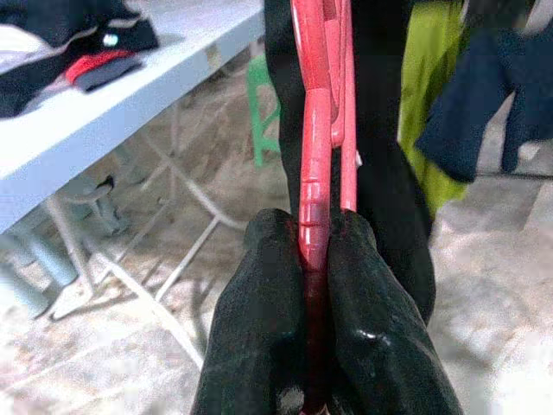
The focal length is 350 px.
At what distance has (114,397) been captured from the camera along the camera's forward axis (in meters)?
0.88

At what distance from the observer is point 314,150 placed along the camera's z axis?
0.08m

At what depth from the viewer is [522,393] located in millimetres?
769

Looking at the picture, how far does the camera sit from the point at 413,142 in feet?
2.60

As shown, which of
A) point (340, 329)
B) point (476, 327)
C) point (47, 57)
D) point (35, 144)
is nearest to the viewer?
point (340, 329)

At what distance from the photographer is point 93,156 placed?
358 millimetres

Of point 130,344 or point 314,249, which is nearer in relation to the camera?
point 314,249

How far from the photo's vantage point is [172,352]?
940mm

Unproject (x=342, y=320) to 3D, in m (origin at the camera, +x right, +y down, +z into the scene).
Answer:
(0.011, 0.019, 0.060)

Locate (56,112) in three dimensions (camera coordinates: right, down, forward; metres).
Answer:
(-0.235, -0.102, 0.363)

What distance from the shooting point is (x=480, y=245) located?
1.05m

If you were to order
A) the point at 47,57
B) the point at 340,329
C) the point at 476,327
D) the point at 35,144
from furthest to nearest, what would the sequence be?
the point at 476,327, the point at 47,57, the point at 35,144, the point at 340,329

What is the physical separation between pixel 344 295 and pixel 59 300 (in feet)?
4.33

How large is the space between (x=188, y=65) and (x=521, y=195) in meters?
1.18

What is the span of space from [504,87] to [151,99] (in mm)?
641

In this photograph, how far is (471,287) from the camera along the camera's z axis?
37.60 inches

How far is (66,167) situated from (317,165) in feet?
1.10

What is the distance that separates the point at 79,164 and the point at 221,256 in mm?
834

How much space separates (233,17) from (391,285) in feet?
1.99

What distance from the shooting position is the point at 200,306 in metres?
1.03

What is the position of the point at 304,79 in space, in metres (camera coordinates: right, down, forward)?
(0.006, -0.031, 0.083)

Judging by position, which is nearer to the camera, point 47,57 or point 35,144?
point 35,144

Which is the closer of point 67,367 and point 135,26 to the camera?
point 135,26
